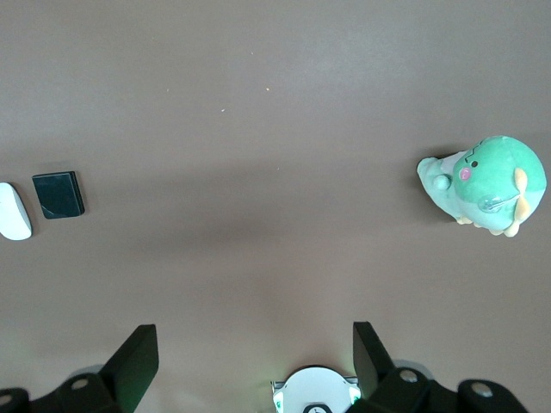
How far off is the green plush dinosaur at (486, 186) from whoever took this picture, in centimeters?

41.9 cm.

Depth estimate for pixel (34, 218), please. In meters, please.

Approximately 0.636 m.

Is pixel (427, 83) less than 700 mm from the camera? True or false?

true

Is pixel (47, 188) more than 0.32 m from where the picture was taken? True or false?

true

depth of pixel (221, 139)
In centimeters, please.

Approximately 58.1 cm.

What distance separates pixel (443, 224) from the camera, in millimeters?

That's 610 mm.

